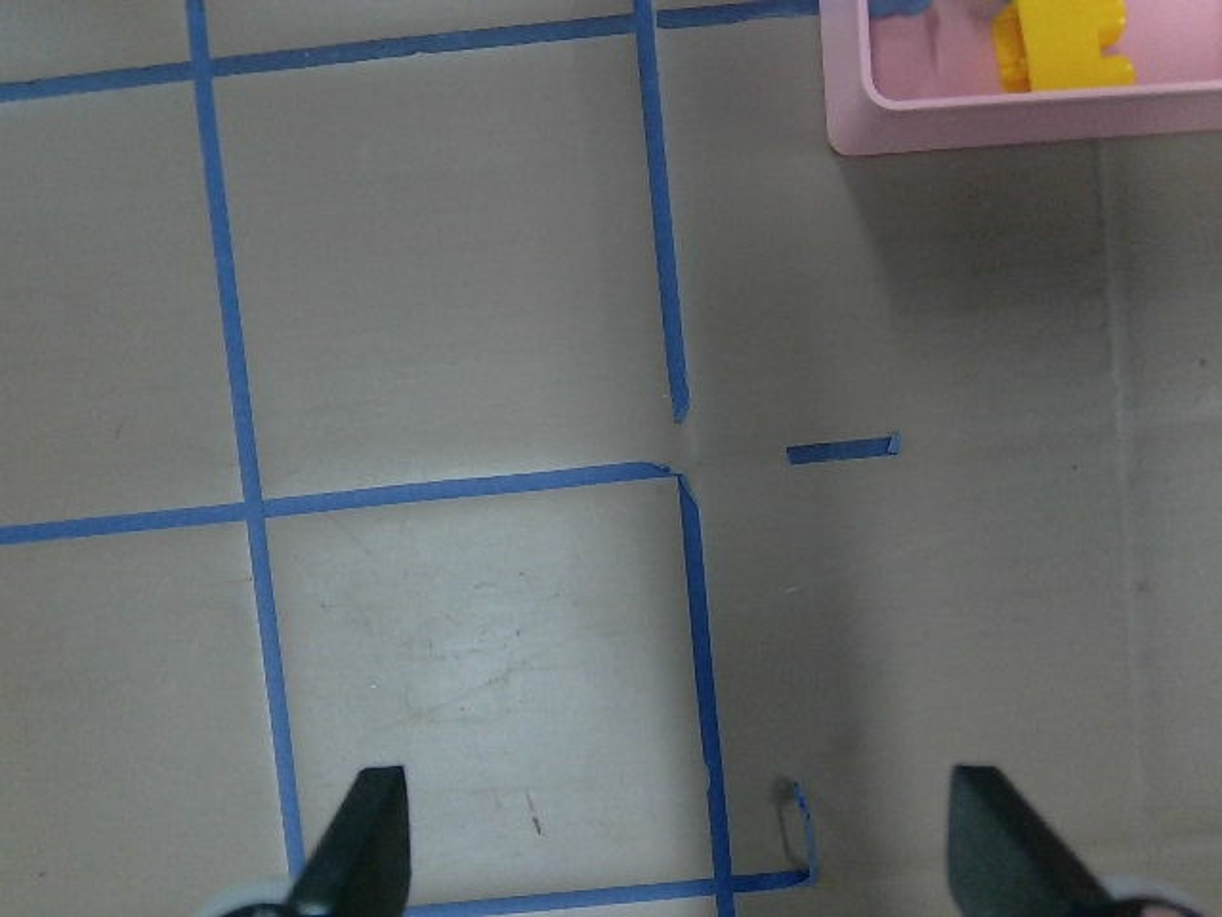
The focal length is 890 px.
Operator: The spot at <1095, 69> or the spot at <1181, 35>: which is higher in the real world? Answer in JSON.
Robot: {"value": "spot at <1095, 69>"}
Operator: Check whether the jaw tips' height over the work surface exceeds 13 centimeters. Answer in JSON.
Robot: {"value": true}
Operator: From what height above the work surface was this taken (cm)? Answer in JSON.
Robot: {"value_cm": 49}
